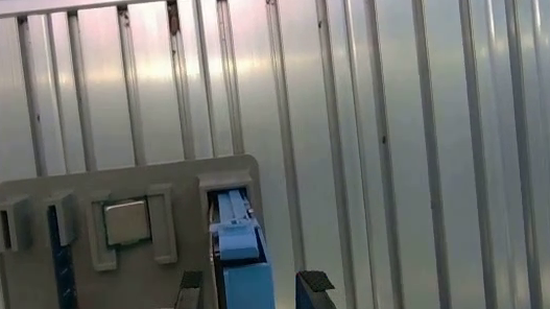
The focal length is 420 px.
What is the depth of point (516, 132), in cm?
34.6
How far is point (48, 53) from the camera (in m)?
0.330
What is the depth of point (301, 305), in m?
0.140
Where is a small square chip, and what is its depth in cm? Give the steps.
Pixel: (125, 222)
Edges: (106, 225), (148, 220)
Apparent span = sqrt((148 - 106)^2 + (225 - 220)^2) = 42 px
Physical span ≈ 3.2 cm
Distance = focal length * physical span / apparent span = 420 * 3.2 / 42 = 32.0 cm
